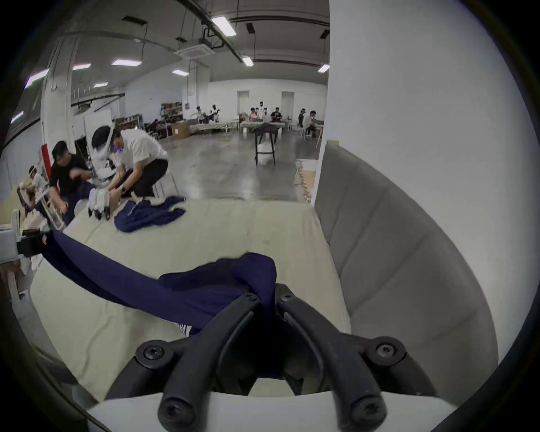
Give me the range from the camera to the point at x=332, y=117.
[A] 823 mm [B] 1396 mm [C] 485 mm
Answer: A
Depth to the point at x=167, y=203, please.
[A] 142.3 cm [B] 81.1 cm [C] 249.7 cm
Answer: B
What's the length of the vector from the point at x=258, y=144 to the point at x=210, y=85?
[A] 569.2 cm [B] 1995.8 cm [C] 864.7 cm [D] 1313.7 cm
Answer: A
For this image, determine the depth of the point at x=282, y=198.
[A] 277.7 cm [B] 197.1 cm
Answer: B
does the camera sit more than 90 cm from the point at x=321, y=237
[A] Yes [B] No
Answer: B
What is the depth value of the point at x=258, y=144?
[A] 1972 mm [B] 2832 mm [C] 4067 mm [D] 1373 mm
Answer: B
